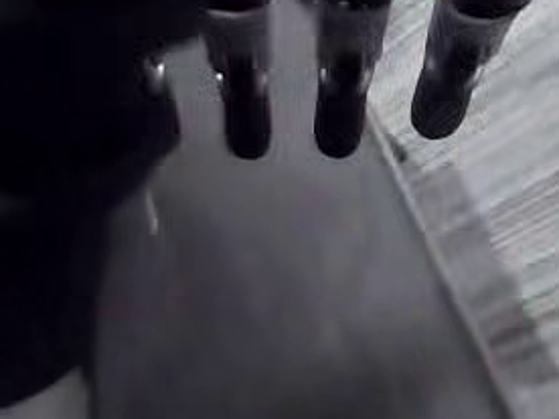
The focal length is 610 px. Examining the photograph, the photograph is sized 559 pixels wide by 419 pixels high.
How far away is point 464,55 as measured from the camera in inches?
5.16

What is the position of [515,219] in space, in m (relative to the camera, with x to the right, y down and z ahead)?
(0.233, 0.011, 0.602)

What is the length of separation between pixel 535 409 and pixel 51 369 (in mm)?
596

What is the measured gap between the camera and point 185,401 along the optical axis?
14.2cm

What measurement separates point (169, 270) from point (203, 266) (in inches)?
0.64

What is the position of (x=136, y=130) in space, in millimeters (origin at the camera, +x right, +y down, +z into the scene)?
(-13, -7, 58)

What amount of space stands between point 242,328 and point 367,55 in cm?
8.7

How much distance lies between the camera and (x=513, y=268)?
1.959 feet

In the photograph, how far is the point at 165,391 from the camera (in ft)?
0.452

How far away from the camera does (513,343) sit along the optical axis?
584 mm

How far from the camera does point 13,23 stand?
46mm

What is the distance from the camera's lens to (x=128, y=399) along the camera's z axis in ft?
0.426

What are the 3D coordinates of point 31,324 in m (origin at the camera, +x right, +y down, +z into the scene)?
(-0.024, 0.011, 0.058)

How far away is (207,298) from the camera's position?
170 millimetres

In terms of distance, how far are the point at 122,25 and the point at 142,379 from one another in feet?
0.332

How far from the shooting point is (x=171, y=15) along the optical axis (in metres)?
0.055
